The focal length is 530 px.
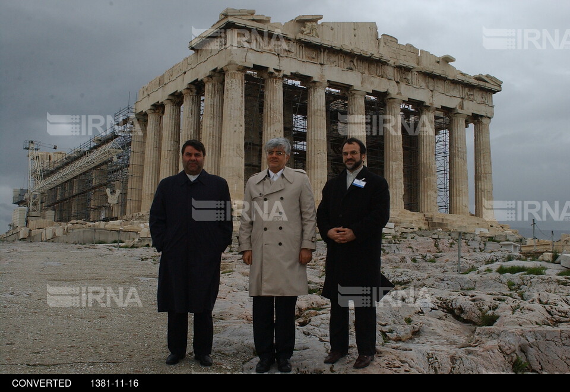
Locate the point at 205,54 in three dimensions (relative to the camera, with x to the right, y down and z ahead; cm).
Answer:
(-396, -700, 2630)

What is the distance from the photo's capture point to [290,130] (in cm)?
3069

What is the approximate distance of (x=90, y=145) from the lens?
1790 inches

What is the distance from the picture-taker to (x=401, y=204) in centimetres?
2784

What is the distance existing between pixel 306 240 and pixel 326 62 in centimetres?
2282

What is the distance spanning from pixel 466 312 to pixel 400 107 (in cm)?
2433

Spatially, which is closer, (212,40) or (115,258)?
(115,258)

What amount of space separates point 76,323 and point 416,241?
16282 mm

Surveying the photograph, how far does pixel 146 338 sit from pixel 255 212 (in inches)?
76.3

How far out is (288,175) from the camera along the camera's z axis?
527 cm

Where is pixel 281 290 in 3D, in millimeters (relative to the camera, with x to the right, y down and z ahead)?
(-30, 867, 4887)

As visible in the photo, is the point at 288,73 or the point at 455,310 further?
the point at 288,73

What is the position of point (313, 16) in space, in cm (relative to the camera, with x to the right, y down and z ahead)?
(142, -883, 2614)

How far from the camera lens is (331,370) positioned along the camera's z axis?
4.61 meters

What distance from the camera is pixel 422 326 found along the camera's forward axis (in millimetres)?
6000

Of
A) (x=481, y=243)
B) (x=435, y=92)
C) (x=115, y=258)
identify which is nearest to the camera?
(x=115, y=258)

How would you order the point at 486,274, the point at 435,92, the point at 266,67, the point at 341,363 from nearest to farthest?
the point at 341,363 → the point at 486,274 → the point at 266,67 → the point at 435,92

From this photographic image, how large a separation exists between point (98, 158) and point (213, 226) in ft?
119

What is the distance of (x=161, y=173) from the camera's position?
96.2 feet

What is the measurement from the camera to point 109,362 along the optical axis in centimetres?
480

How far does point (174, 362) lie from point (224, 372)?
51 centimetres

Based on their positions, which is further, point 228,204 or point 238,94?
point 238,94

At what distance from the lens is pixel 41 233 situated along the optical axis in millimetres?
28641
